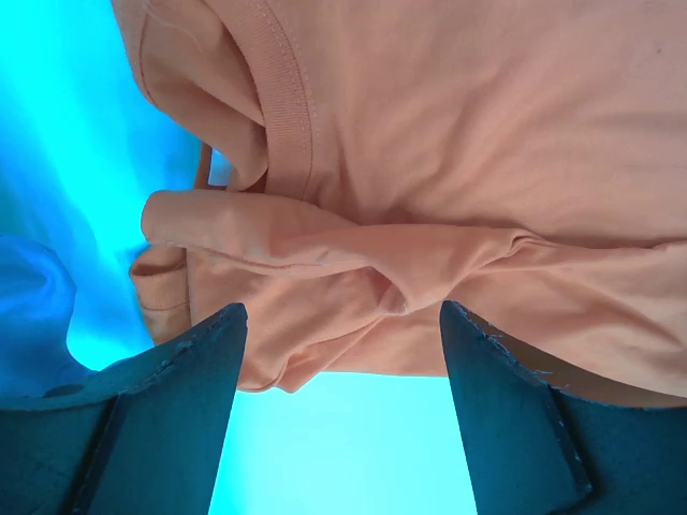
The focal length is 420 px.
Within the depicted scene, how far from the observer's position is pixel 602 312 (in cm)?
24.1

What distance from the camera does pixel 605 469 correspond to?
0.059 metres

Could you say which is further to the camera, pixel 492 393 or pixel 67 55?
pixel 67 55

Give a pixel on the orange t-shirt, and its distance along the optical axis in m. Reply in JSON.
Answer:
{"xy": [483, 129], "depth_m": 0.192}

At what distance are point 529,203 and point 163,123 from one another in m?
0.185

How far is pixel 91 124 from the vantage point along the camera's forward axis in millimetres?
199

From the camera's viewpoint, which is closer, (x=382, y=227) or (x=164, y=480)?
(x=164, y=480)

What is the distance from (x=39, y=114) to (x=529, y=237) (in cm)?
24.8

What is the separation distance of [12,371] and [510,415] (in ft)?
0.692

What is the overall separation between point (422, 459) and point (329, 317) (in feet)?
0.551

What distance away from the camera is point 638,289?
0.766ft

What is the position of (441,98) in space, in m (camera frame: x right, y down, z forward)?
(0.042, -0.072, 0.185)

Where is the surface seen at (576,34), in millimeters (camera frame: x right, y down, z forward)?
(95, -93, 171)

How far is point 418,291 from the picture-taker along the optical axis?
0.200 m

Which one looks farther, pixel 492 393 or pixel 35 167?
pixel 35 167

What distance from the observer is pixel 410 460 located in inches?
12.71

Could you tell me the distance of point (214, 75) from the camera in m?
0.166

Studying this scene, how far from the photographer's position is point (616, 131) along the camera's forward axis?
193mm
